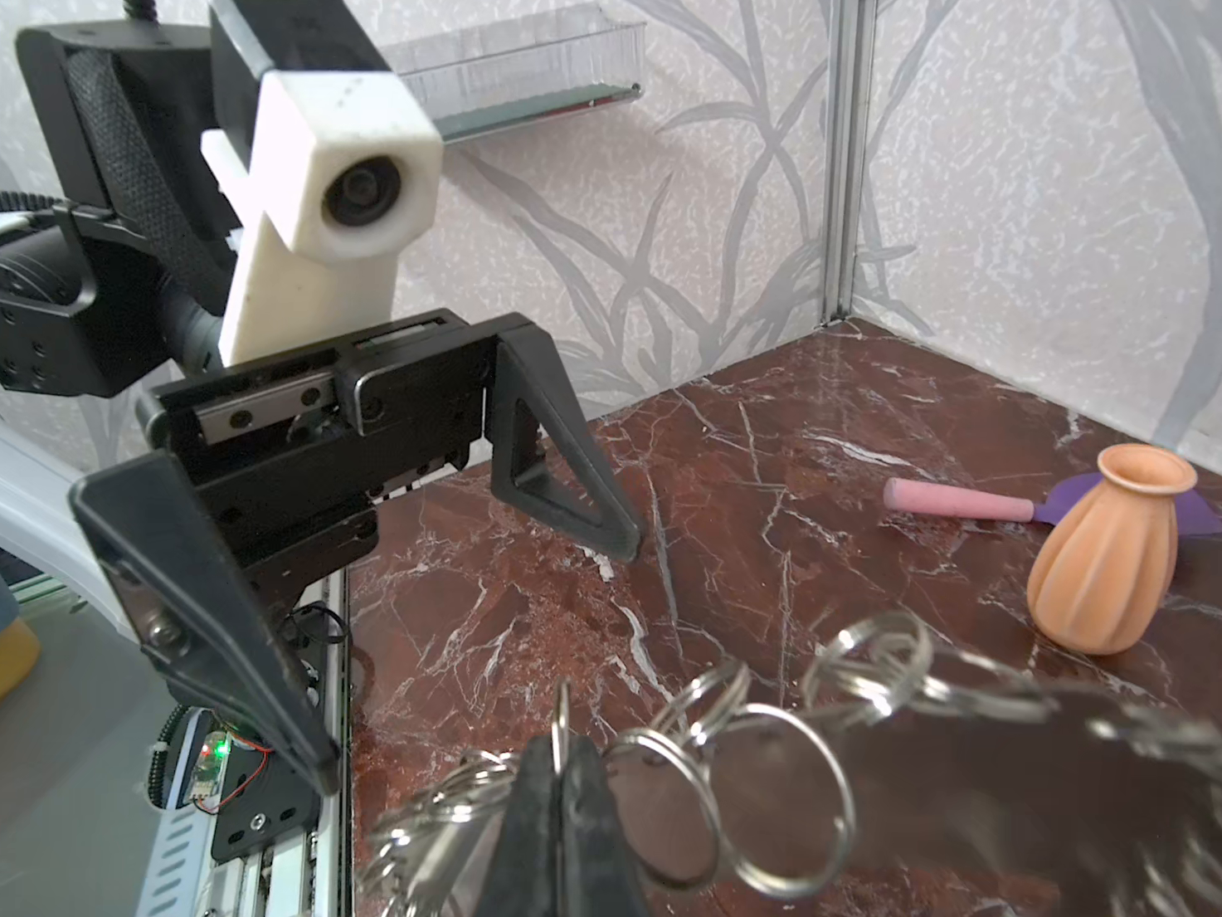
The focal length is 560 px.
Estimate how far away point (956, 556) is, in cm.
44.0
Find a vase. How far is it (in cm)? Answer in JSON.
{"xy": [1107, 558], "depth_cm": 32.2}
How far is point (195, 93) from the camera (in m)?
0.169
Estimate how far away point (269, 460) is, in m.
0.168
